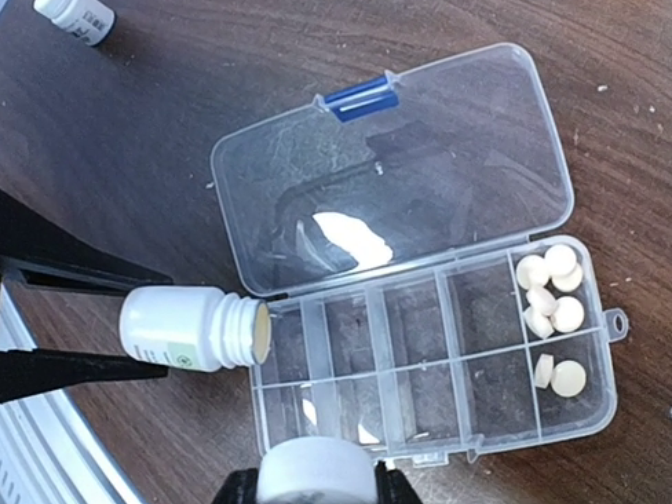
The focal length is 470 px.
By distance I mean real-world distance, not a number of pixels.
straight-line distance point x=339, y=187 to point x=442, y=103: 0.055 metres
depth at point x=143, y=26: 0.276 metres
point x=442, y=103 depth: 0.181 metres
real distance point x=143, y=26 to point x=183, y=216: 0.156 metres
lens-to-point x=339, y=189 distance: 0.192 metres
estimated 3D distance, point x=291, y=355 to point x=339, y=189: 0.071 metres
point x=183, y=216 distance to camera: 0.225 metres
